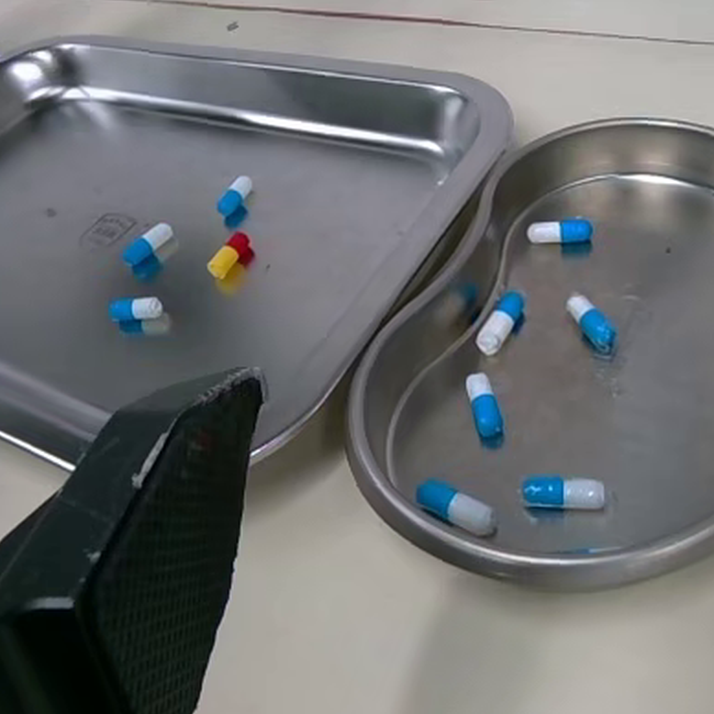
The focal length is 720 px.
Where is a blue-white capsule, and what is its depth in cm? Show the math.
Pixel: (546, 492)
Edge pixels: (521, 490), (604, 495)
Size in pixels = sqrt((604 - 521)^2 + (495 - 490)^2) = 83 px
Physical size ≈ 2.1 cm
Distance from the camera = focal length * physical size / size in pixels = 720 * 2.1 / 83 = 18.2 cm
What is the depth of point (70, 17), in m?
0.475
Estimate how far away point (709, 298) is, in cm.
22.2
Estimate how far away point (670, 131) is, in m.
0.251
